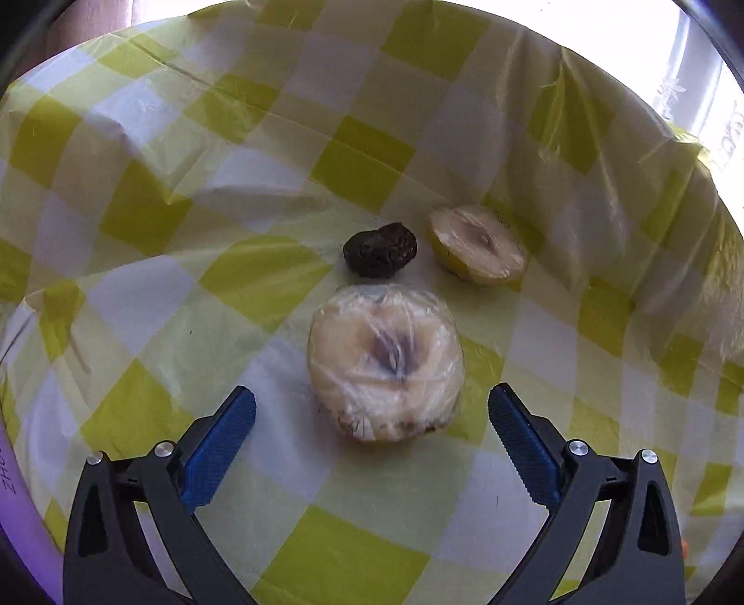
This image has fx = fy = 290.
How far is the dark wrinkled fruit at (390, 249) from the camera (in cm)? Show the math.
Real size ≈ 4.1 cm
Endpoints: (346, 262), (416, 243)
Apparent size = √((416 - 346)² + (262 - 243)²) = 73 px
Distance from the camera = focal length · real size / apparent size = 290 · 4.1 / 73 = 16.3 cm
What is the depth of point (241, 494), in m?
0.09
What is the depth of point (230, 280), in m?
0.15
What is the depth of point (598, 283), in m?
0.18
